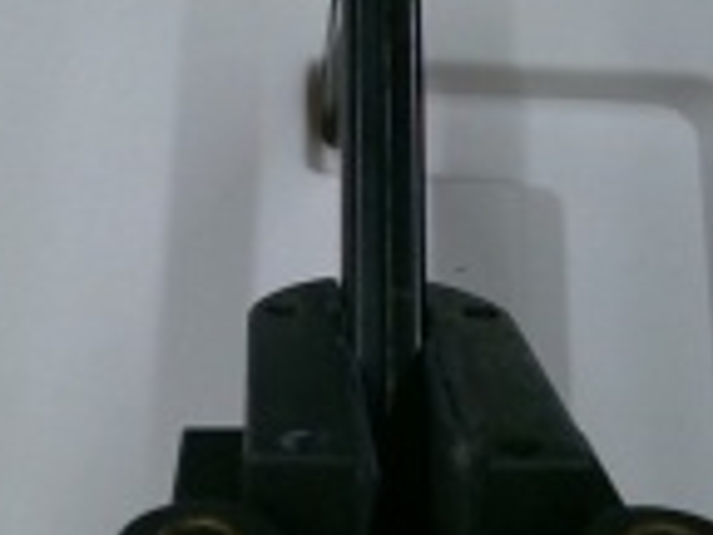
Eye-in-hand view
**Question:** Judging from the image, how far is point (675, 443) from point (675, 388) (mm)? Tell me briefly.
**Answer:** As the crow flies, point (675, 443) to point (675, 388) is 9 mm.

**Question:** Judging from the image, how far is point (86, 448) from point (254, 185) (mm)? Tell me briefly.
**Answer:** As the crow flies, point (86, 448) to point (254, 185) is 38 mm.

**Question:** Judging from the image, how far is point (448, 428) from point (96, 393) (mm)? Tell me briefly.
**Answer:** As the crow flies, point (448, 428) to point (96, 393) is 52 mm.

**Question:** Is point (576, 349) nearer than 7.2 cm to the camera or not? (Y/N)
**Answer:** N

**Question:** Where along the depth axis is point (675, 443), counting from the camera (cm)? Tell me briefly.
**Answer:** Measured from the camera, point (675, 443) is 14.0 cm away.

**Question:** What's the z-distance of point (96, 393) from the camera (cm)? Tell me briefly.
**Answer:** The distance from the camera to point (96, 393) is 11.8 cm.

